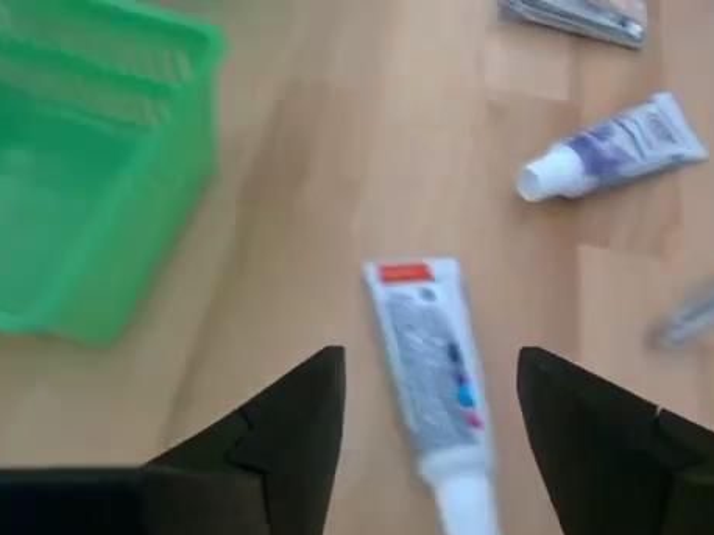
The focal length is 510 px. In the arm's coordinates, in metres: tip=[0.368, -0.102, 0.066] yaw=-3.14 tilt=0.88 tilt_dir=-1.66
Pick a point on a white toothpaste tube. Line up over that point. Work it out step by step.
White toothpaste tube: pixel (421, 309)
Going straight down, the gripper lands at: (397, 445)
Offset right in the image ≈ 0.008 m
Offset up in the image ≈ 0.048 m
Image right, in the arm's axes = (cos(yaw), sin(yaw)) = (cos(-3.14), sin(-3.14)) = (-1.000, -0.002)
Image up, in the arm's axes = (-sin(yaw), cos(yaw)) = (0.002, -1.000)
Move = offset right × image right + offset up × image up = 0.008 × (-1.000, -0.002) + 0.048 × (0.002, -1.000) = (-0.008, -0.048) m
Target = tip + move = (0.368, -0.102) + (-0.008, -0.048) = (0.360, -0.150) m
Length of the move = √((-0.008)² + (-0.048)²) = 0.049 m
Lined up before moving (within 0.02 m)? 0.049 ≥ 0.02, so no
